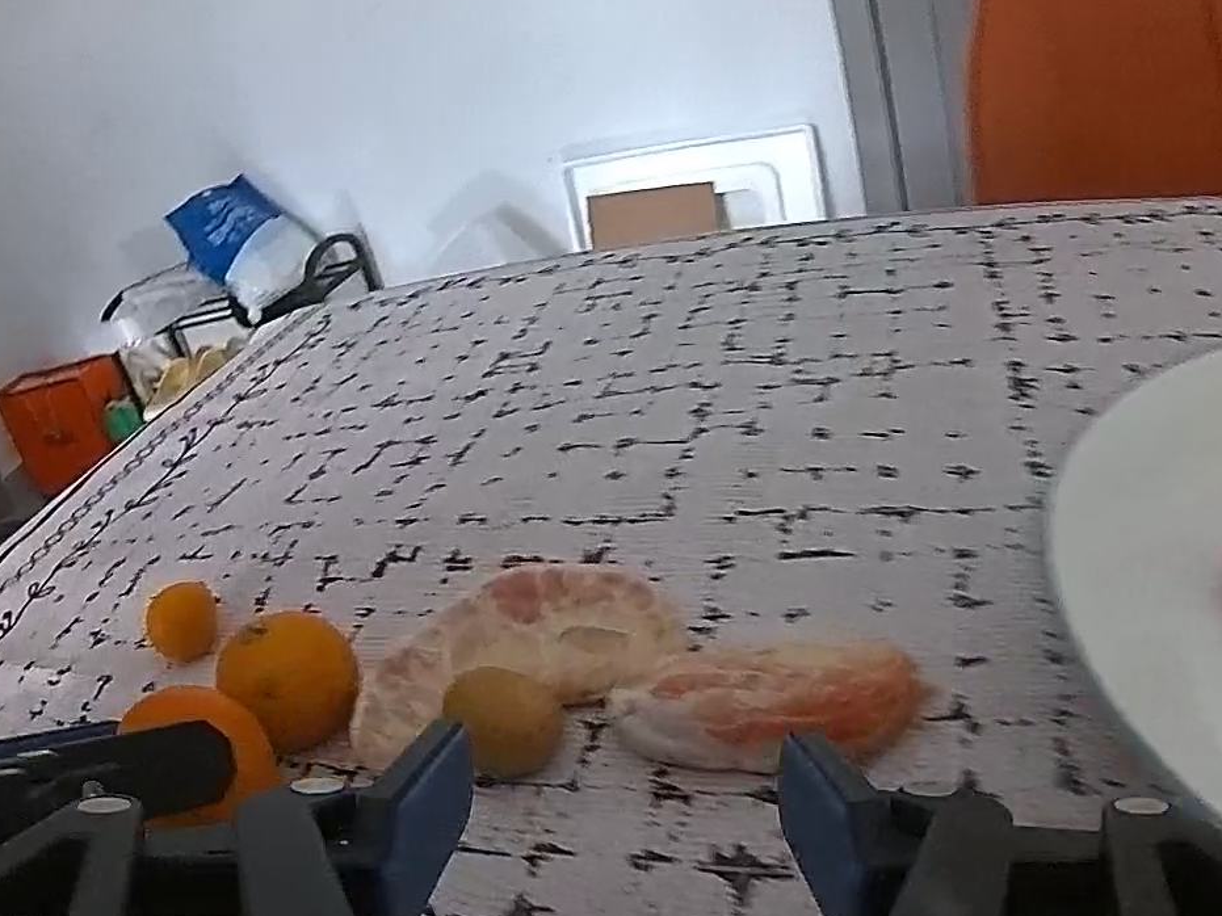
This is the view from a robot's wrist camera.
Input: what length is the peeled segment
Answer in a sentence.
Output: The longest visible dimension of the peeled segment is 7.1cm.
